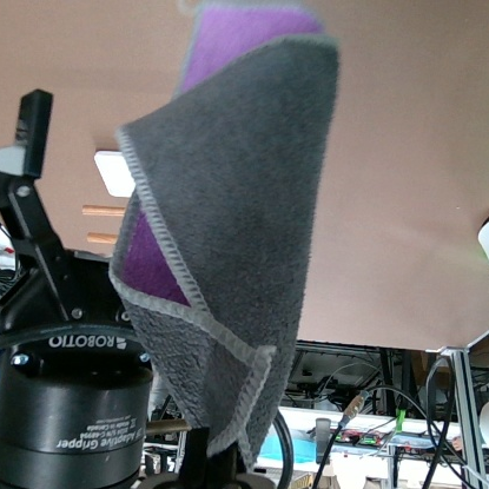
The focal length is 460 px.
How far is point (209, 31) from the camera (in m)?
0.199
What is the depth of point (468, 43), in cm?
51.4
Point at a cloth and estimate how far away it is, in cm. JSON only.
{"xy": [211, 253], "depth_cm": 15.9}
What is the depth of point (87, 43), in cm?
56.1
